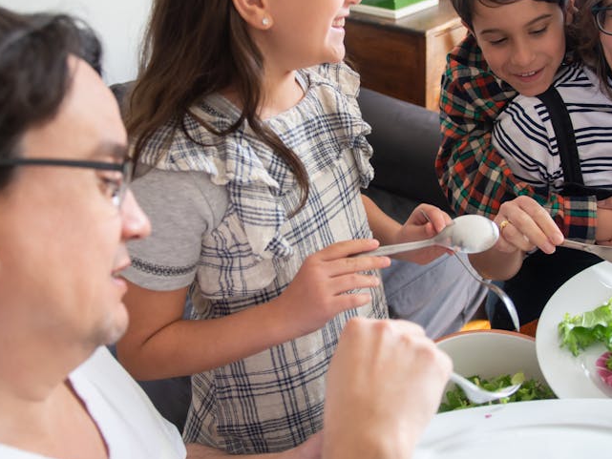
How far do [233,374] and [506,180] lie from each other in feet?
2.31

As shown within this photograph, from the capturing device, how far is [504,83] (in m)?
1.39

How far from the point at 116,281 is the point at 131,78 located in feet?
6.34

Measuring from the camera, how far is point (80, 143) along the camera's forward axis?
598 millimetres

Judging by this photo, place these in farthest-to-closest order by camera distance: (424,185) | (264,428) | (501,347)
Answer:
(424,185) > (264,428) > (501,347)

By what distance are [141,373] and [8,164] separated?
59 cm

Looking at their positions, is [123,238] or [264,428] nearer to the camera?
[123,238]

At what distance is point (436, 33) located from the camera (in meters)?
2.61

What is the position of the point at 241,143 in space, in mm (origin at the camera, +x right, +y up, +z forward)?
(-101, 135, 956)

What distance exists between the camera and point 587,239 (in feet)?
4.10

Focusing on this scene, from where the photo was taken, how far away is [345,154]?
3.89 feet

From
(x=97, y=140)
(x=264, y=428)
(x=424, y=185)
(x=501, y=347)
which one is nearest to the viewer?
(x=97, y=140)

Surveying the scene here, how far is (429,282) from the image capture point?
202 cm

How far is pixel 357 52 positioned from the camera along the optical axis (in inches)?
115

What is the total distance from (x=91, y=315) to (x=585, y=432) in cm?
55

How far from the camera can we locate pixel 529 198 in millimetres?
1108

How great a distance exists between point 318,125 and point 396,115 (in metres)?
1.36

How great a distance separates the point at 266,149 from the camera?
1004mm

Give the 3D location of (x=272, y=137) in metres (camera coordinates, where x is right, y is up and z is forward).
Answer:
(-0.05, 0.15, 0.99)

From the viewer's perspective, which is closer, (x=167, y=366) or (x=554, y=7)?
(x=167, y=366)

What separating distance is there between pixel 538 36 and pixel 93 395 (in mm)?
1064

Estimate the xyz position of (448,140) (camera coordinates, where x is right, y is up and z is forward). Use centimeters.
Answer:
(36, 22, 153)

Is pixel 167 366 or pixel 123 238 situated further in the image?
pixel 167 366
